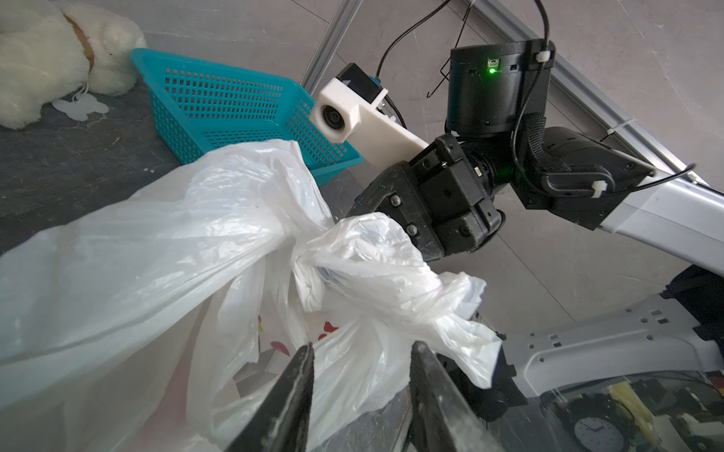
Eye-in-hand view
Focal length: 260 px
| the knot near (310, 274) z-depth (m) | 0.126 |
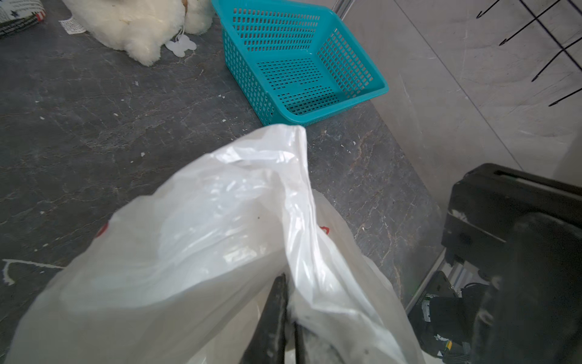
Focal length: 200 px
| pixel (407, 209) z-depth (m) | 0.520 |
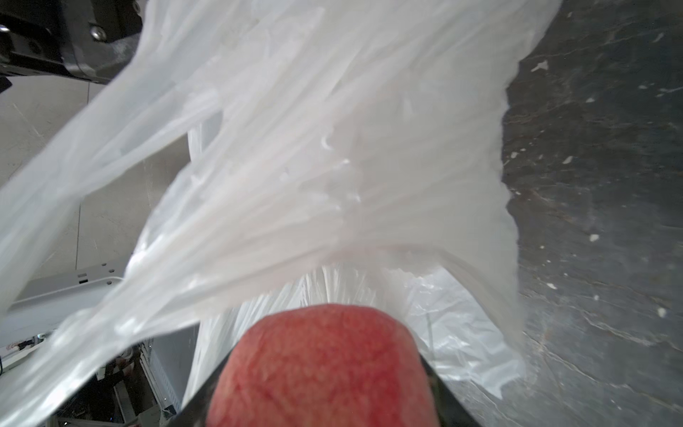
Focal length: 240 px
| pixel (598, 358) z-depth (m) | 0.194 |
